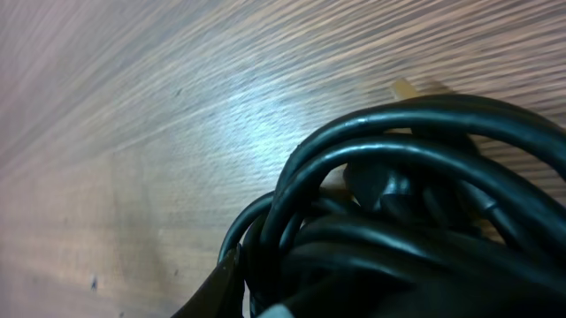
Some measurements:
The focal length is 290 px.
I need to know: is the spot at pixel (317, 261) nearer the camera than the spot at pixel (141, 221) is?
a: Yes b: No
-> a: Yes
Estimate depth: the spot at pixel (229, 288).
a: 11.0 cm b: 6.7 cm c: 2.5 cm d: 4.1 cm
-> b: 6.7 cm
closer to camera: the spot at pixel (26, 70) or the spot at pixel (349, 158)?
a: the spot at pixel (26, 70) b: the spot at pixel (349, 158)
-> b: the spot at pixel (349, 158)
